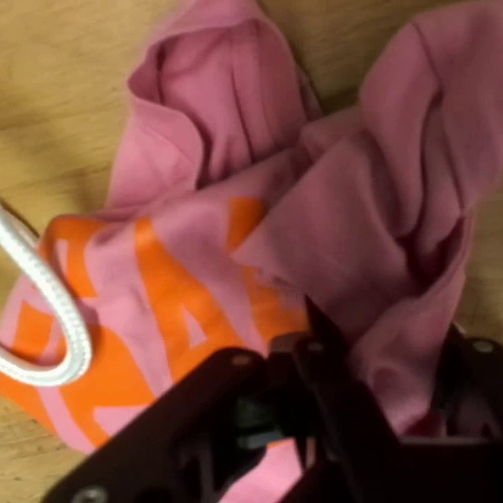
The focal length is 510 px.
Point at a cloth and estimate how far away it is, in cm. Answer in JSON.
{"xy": [279, 203], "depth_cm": 14.0}
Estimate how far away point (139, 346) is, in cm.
17.0
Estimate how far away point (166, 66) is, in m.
0.145
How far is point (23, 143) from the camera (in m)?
0.165
